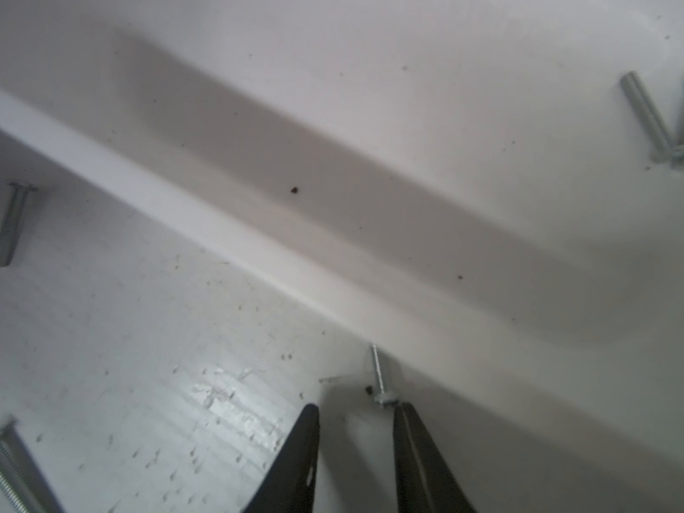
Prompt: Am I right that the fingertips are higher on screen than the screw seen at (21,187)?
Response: No.

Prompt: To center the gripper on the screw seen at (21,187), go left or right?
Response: Left!

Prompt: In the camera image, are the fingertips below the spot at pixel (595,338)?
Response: Yes.

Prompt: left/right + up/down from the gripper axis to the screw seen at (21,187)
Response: It's 0.137 m to the left and 0.058 m up in the gripper's frame.

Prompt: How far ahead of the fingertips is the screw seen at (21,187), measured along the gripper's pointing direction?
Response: I'd say 0.053 m.

